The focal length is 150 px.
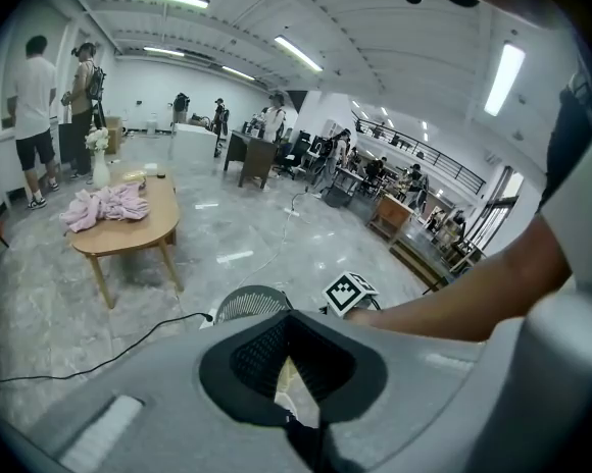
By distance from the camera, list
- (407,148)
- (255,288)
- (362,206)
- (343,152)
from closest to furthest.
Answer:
1. (255,288)
2. (343,152)
3. (362,206)
4. (407,148)

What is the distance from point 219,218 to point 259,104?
5.330m

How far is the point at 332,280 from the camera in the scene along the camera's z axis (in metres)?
1.374

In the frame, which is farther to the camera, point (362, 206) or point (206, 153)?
point (362, 206)

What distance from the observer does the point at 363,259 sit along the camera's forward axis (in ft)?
6.264

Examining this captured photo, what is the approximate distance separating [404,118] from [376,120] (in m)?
1.120

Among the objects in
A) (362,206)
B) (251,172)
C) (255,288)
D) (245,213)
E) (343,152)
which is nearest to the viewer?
(255,288)

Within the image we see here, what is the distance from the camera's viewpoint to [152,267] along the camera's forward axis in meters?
0.768

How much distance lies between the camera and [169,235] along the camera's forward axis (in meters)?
0.563

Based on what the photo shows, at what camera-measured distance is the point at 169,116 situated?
3205 mm

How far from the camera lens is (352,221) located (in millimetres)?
2894

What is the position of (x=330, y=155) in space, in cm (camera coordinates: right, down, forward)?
(72.1, -169.3, 296.5)

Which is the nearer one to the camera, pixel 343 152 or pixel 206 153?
pixel 206 153

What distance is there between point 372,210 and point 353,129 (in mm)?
3354

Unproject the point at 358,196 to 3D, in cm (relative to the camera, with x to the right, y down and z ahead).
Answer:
(177.8, -113.8, 412.6)

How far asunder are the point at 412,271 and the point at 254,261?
254.2 cm

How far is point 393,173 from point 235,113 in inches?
216.41

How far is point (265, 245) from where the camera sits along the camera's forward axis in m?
1.410

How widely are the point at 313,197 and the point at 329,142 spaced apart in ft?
4.232

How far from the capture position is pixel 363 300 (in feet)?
0.882

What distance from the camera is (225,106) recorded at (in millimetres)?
3809

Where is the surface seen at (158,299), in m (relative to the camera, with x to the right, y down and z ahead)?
(-0.770, 0.358, 0.655)

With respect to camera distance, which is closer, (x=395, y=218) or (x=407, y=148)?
(x=395, y=218)
